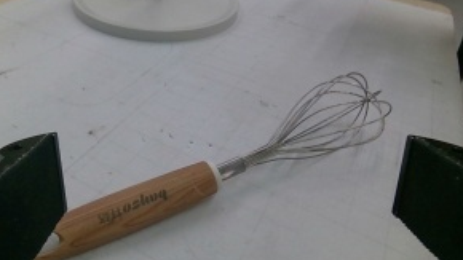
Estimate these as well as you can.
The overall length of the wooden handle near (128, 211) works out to 9.4 cm.
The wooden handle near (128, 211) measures 2.4 cm across.
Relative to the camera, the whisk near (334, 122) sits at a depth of 29.9 cm.
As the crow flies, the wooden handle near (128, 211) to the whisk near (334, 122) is 19.7 cm.
